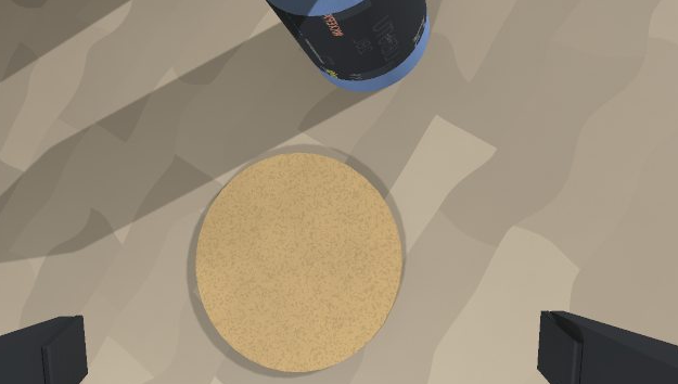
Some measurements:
Question: Say the depth of point (507, 203). Use inches.
Answer: 8.5

Question: What's the camera's distance to the coaster at (298, 261) in inches?
Answer: 9.0

Question: Say the depth of point (295, 360). Use inches.
Answer: 8.8

Question: Give the depth of point (515, 53) relative to the camera. Use inches.
Answer: 8.8

Question: Work out which of point (50, 17) and point (245, 305) is closer to the camera.
Answer: point (245, 305)

Question: In this picture, how far from the camera is point (576, 259) in inches?
Answer: 8.1

Question: How far into the scene is point (304, 207), counting from the camera in inches?
Answer: 9.2

